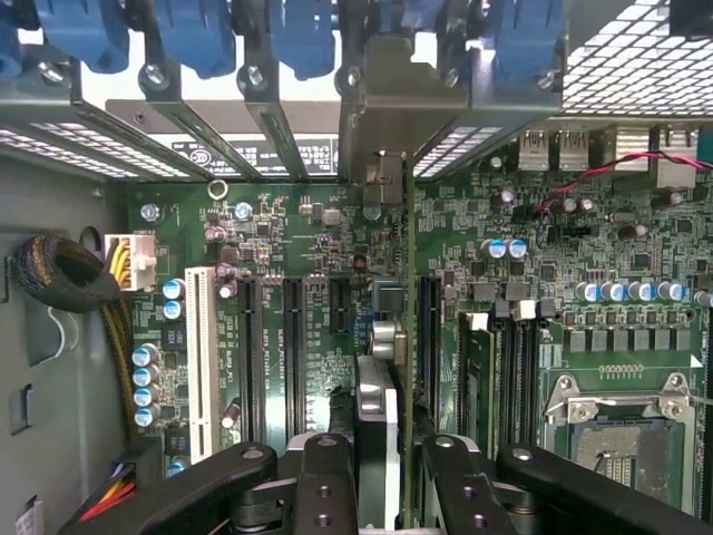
The distance from the camera to point <23, 222> is 0.14 metres.
Checking point <453, 429> against point <90, 430>, the farther from the camera turns out to be point <453, 429>.
The camera is separated from point <261, 319> by 0.20 metres.
Between point <462, 417> and point <192, 106>, the one closer to the camera is point <192, 106>.
In this image, the depth of point <443, 249> is roughly 0.20 metres.
